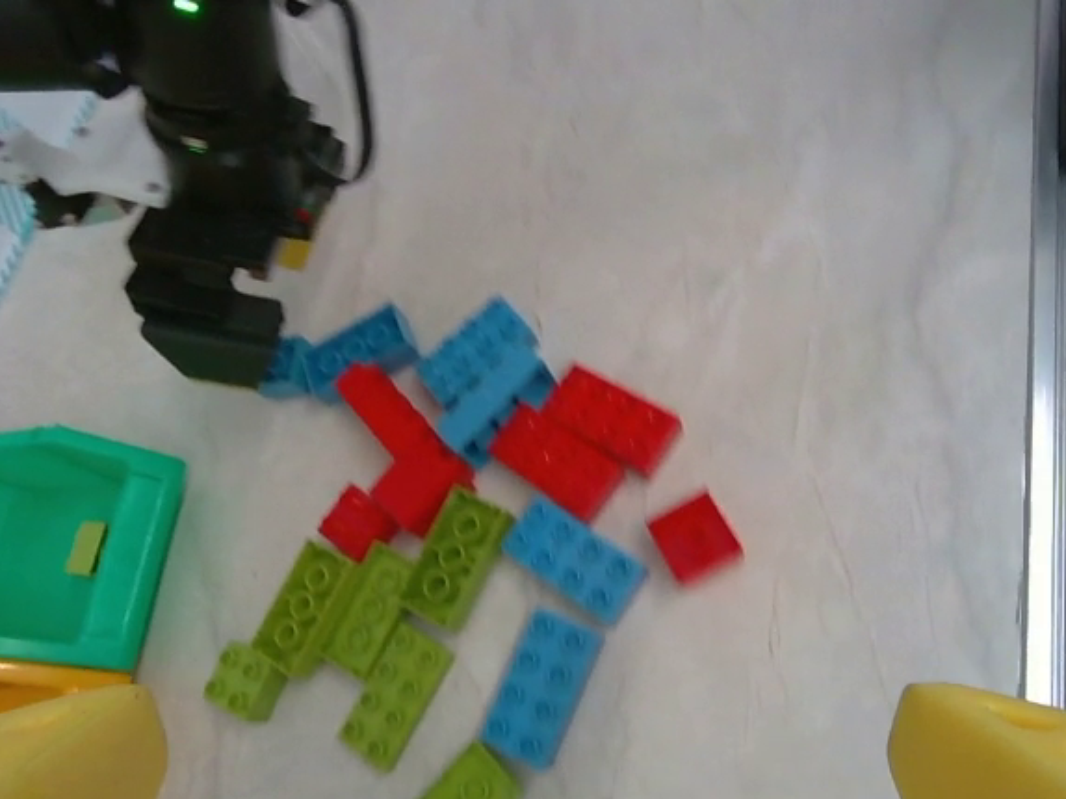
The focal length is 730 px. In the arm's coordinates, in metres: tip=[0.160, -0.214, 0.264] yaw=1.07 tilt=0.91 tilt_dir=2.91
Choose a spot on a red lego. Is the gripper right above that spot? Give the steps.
Red lego: pixel (693, 537)
Spot straight below the gripper: (713, 750)
Gap right in the image ≈ 0.003 m
Gap up in the image ≈ 0.087 m
Image right, in the arm's axes = (cos(yaw), sin(yaw)) = (cos(1.07), sin(1.07)) = (0.480, 0.877)
Image up, in the arm's axes = (-sin(yaw), cos(yaw)) = (-0.877, 0.480)
Move = gap right * image right + gap up * image up = 0.003 * (0.480, 0.877) + 0.087 * (-0.877, 0.480) = (-0.075, 0.044) m
Goal = tip + move = (0.160, -0.214) + (-0.075, 0.044) = (0.085, -0.170) m
Length of the move = sqrt((-0.075)^2 + 0.044^2) = 0.087 m
Lined up (within 0.02 m)? 0.087 >= 0.02, so no
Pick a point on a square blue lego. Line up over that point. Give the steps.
Square blue lego: pixel (537, 701)
Spot straight below the gripper: (713, 750)
Gap right in the image ≈ -0.071 m
Gap up in the image ≈ 0.022 m
Image right, in the arm's axes = (cos(yaw), sin(yaw)) = (cos(1.07), sin(1.07)) = (0.480, 0.877)
Image up, in the arm's axes = (-sin(yaw), cos(yaw)) = (-0.877, 0.480)
Move = gap right * image right + gap up * image up = -0.071 * (0.480, 0.877) + 0.022 * (-0.877, 0.480) = (-0.053, -0.052) m
Goal = tip + move = (0.160, -0.214) + (-0.053, -0.052) = (0.107, -0.266) m
Length of the move = sqrt((-0.053)^2 + (-0.052)^2) = 0.074 m
Lined up before the move (within 0.02 m)? 0.074 >= 0.02, so no
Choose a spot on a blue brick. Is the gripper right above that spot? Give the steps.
Blue brick: pixel (379, 339)
Spot straight below the gripper: (713, 750)
Gap right in the image ≈ -0.161 m
Gap up in the image ≈ 0.222 m
Image right, in the arm's axes = (cos(yaw), sin(yaw)) = (cos(1.07), sin(1.07)) = (0.480, 0.877)
Image up, in the arm's axes = (-sin(yaw), cos(yaw)) = (-0.877, 0.480)
Move = gap right * image right + gap up * image up = -0.161 * (0.480, 0.877) + 0.222 * (-0.877, 0.480) = (-0.272, -0.035) m
Goal = tip + move = (0.160, -0.214) + (-0.272, -0.035) = (-0.112, -0.249) m
Length of the move = sqrt((-0.272)^2 + (-0.035)^2) = 0.274 m
Lined up (within 0.02 m)? 0.274 >= 0.02, so no
